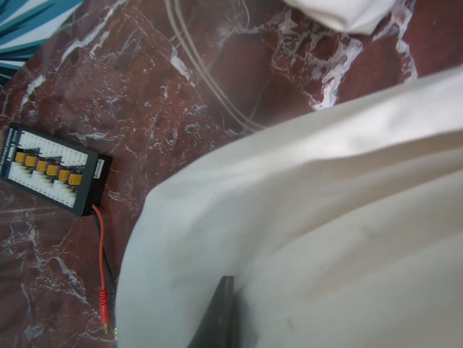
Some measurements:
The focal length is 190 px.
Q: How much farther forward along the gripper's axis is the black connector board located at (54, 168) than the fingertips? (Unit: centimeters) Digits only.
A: 13.9
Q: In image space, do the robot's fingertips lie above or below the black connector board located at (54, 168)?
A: below
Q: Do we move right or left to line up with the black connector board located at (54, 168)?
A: left
